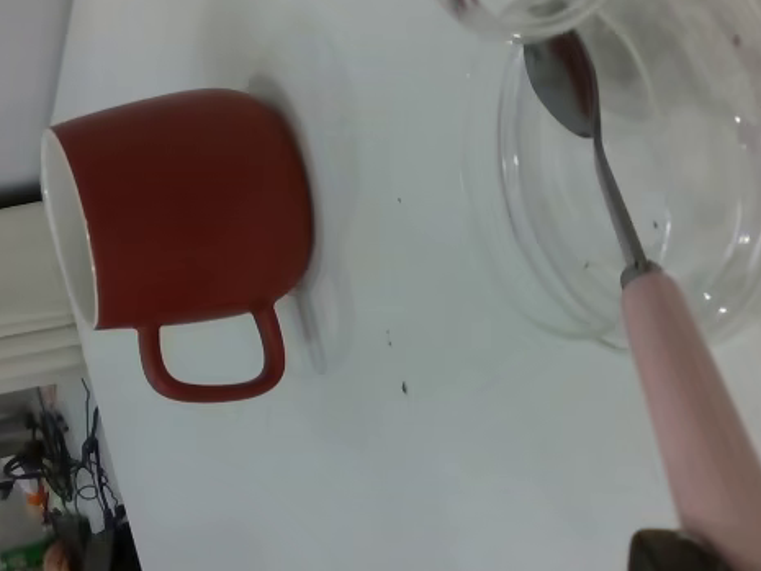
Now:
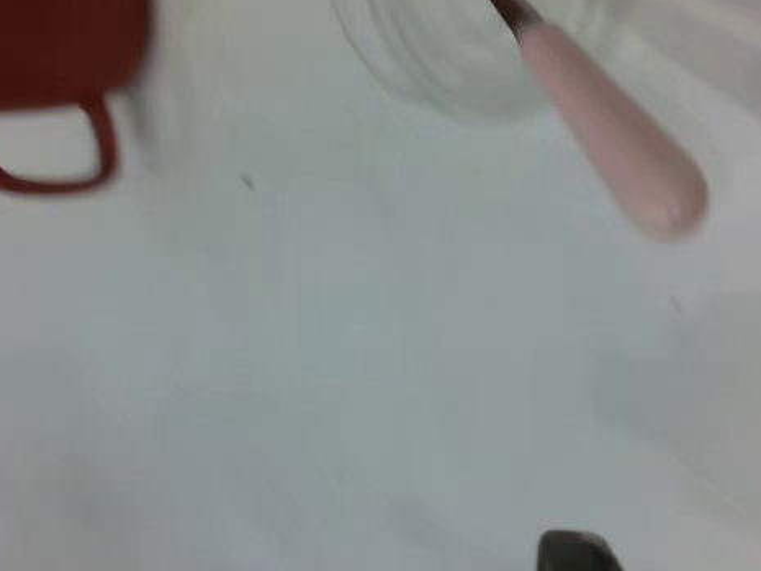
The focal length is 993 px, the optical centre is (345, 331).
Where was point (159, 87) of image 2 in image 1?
[323, 291]
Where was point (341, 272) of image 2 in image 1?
[497, 488]
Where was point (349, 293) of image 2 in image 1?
[507, 512]
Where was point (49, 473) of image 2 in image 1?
out of view
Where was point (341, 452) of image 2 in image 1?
out of view
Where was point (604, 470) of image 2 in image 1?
out of view
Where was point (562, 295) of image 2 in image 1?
hidden
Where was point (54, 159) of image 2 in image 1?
[237, 352]
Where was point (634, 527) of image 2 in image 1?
out of view
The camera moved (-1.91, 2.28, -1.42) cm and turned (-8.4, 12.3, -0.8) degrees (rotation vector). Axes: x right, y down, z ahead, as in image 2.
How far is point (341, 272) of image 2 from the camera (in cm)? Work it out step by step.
Same point in image 1: (497, 488)
Lens distortion: small
Without the rotation = (497, 488) rotated by (8.4, -12.3, 0.8) degrees = (281, 340)
Disparity in y = 340 - 272 = 68 px
Pixels from centre = 340 - 331 = 9 px
Depth = (focal length * move down - pixels from centre * move ahead) / disparity = (993 * 2.28 - 9 * (-1.42)) / 68 = (2264.04 - (-12.78)) / 68 = 2276.82 / 68 = 33.5 cm
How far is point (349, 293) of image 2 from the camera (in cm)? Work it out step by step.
Same point in image 1: (507, 512)
Lens distortion: small
Without the rotation = (507, 512) rotated by (8.4, -12.3, 0.8) degrees = (290, 363)
Disparity in y = 363 - 293 = 70 px
Pixels from centre = 363 - 331 = 32 px
Depth = (focal length * move down - pixels from centre * move ahead) / disparity = (993 * 2.28 - 32 * (-1.42)) / 70 = (2264.04 - (-45.44)) / 70 = 2309.48 / 70 = 33.0 cm
